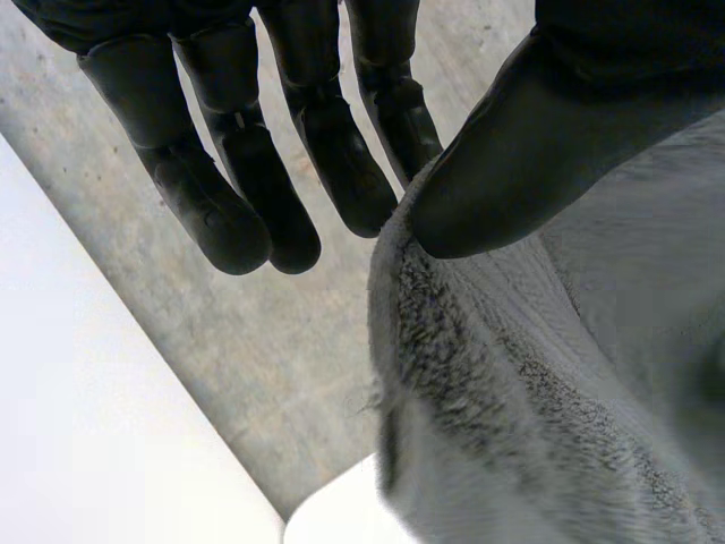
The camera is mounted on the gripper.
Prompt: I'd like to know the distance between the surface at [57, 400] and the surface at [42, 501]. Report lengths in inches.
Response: 4.0 inches

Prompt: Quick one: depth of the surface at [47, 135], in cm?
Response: 61.5 centimetres

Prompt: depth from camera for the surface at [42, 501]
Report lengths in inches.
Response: 14.5 inches

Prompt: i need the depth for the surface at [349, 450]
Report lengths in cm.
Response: 66.4 centimetres

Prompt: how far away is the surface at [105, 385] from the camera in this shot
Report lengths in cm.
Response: 50.7 centimetres

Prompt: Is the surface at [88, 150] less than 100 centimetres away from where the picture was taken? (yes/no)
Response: yes

